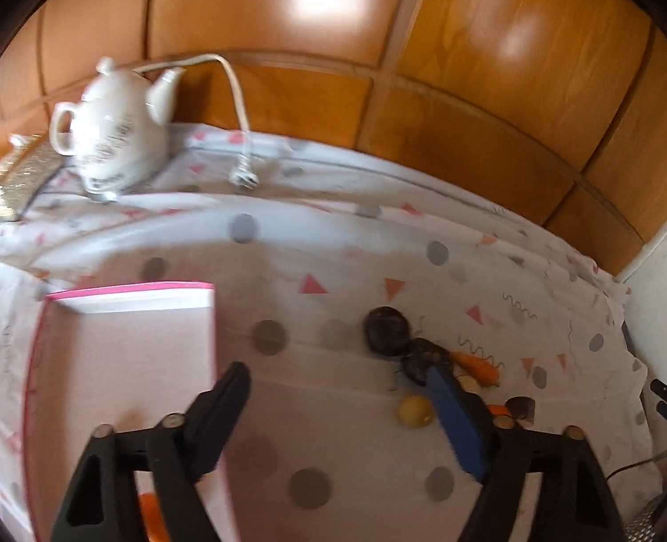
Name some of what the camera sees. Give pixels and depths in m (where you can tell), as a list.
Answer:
- yellow round fruit (414, 410): 0.173 m
- white teapot (113, 128)
- dark round fruit (387, 330): 0.210 m
- orange fruit (152, 521)
- pink-rimmed white box (124, 372): 0.154 m
- carrot (479, 365): 0.215 m

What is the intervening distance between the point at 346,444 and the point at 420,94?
0.398 m

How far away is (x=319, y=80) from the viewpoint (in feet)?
0.982

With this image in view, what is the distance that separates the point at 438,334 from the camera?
9.57 inches

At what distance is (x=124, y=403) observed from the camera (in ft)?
0.458

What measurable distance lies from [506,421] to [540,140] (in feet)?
1.396

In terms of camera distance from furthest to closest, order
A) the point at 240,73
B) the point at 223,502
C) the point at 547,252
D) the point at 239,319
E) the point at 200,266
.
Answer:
the point at 547,252 > the point at 240,73 > the point at 200,266 > the point at 239,319 > the point at 223,502

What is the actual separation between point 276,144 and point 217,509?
407 millimetres

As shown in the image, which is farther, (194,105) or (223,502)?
(194,105)

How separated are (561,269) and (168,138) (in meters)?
0.625

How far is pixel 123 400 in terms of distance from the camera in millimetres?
141

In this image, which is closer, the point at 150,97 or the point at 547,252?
the point at 150,97

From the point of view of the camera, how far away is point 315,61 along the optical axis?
280 mm

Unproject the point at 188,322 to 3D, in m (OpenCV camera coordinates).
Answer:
(-0.115, 0.039, 0.191)

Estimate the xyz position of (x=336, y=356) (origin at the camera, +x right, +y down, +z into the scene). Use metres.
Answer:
(0.002, 0.067, 0.207)

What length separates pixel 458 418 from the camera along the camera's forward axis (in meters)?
0.074

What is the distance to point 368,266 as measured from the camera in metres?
0.275

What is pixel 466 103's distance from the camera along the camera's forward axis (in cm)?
28.9
